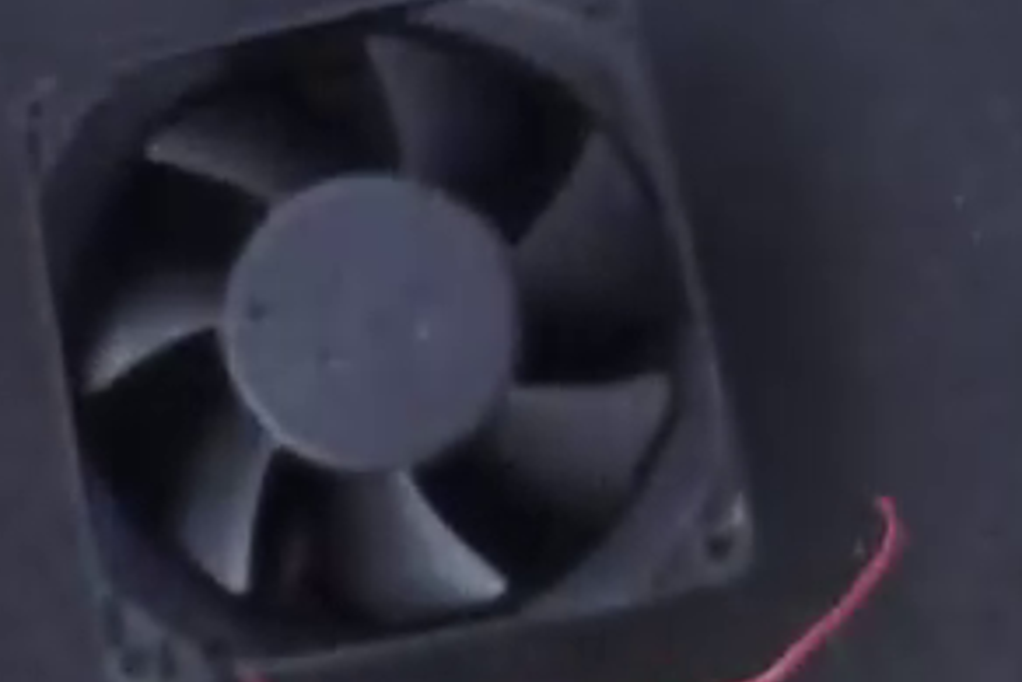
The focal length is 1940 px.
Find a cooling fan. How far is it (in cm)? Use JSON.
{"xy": [397, 407], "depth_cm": 26.3}
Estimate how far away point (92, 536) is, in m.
0.274
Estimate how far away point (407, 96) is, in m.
0.277
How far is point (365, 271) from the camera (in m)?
0.267
